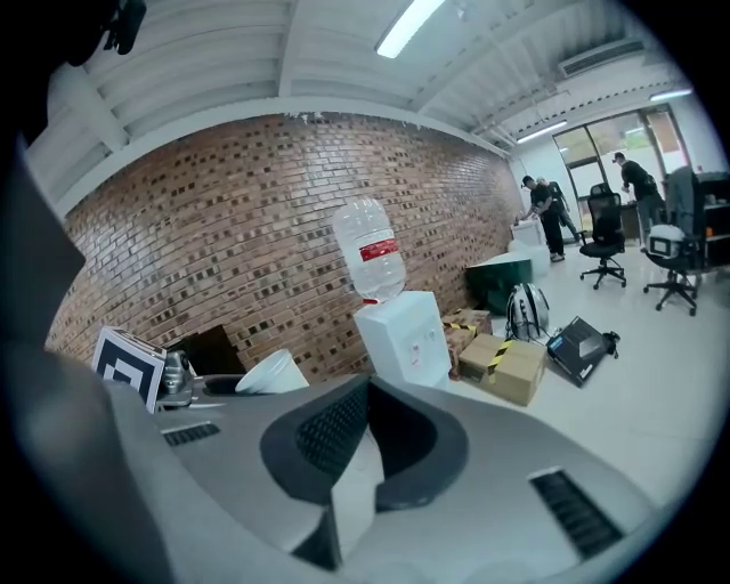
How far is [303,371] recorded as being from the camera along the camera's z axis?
103.0cm

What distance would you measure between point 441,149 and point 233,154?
2.203 m

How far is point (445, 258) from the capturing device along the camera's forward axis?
160.8cm

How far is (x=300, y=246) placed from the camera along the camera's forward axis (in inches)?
40.49

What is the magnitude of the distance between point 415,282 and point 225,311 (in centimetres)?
139.6

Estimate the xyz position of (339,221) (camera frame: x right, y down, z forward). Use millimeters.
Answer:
(-109, -278, 662)

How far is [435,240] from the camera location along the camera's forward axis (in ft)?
5.069

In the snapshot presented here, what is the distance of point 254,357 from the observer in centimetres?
90.2

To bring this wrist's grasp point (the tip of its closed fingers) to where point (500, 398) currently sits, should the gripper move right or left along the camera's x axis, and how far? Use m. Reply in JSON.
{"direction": "right", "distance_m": 0.838}

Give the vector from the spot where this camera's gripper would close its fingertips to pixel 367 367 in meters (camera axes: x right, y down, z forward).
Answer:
(0.019, 0.533, 1.126)

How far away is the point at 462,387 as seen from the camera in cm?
103.4

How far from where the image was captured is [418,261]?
4.742 feet

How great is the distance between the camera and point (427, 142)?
1570 millimetres

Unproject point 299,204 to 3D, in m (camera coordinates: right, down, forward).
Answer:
(-0.438, -0.564, 1.016)

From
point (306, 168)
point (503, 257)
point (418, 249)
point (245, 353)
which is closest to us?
point (245, 353)

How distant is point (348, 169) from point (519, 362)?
1.749 meters

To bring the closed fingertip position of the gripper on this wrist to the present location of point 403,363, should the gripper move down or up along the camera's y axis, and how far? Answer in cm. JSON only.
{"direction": "down", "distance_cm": 23.2}

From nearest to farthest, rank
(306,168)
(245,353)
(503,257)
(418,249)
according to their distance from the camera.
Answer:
(245,353), (306,168), (418,249), (503,257)

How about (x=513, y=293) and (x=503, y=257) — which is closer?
(x=513, y=293)

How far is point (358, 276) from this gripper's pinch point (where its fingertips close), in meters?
0.604

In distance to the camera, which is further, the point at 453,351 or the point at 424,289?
the point at 424,289

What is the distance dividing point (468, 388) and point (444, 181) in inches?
79.77

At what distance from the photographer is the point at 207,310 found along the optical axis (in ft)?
2.571

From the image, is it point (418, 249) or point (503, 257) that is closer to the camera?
point (418, 249)

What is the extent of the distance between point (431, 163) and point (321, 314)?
1.920 m

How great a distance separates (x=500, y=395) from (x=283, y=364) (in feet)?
4.156

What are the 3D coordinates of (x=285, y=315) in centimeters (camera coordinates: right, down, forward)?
(-49.3, 15.2, 98.9)
